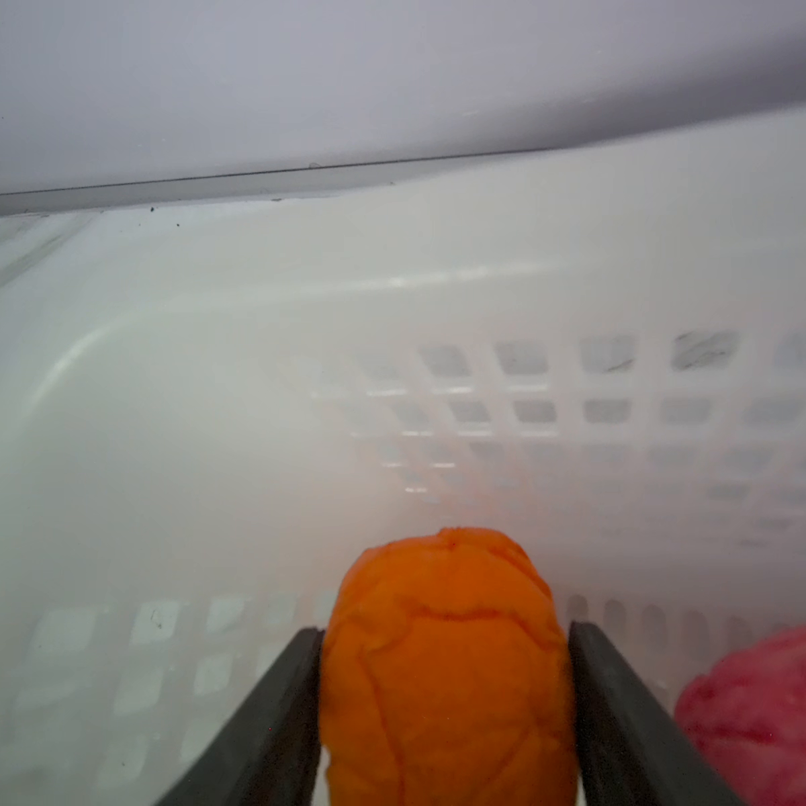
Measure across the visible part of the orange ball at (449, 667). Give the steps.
True size ≈ 4.4 cm
Edge pixels: (322, 667), (569, 667)
Size in pixels = 569 - 322 = 247 px
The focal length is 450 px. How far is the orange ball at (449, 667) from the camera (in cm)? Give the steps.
Distance = focal length × true size / size in pixels = 450 × 4.4 / 247 = 8.0 cm
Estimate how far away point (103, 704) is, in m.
0.07
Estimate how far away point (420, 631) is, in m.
0.08
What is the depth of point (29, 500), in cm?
6.5
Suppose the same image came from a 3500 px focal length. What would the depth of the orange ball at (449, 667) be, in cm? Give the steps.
Distance = focal length × true size / size in pixels = 3500 × 4.4 / 247 = 62.3 cm
